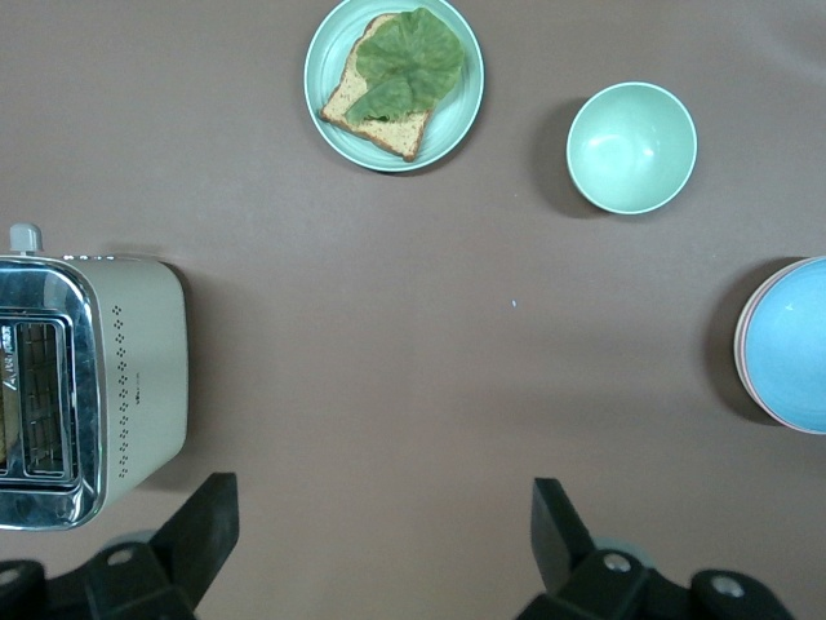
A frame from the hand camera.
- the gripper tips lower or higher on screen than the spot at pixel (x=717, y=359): lower
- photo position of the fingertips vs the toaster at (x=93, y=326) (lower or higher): lower
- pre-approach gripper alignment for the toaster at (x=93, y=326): 0.276 meters left, 0.029 meters up
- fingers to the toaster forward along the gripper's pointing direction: 0.276 meters
